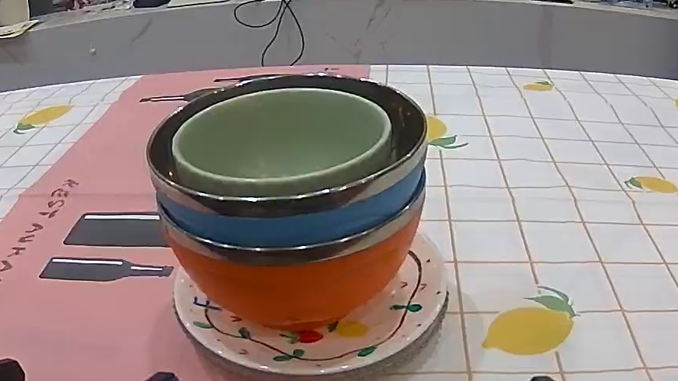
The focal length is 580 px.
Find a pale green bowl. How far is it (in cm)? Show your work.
Pixel: (279, 142)
Opposite edges: (171, 147), (390, 137)
Span in the image = √((390 - 171)² + (147 - 137)²) = 219 px
True span ≈ 10.1 cm
Distance from the camera = focal length · true span / span in the image = 580 · 10.1 / 219 = 26.7 cm
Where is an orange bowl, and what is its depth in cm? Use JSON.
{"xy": [283, 296], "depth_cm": 25.2}
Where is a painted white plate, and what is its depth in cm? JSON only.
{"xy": [387, 328], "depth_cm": 28.8}
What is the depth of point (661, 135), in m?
0.52
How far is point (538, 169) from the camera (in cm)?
45.7
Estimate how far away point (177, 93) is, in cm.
62.7
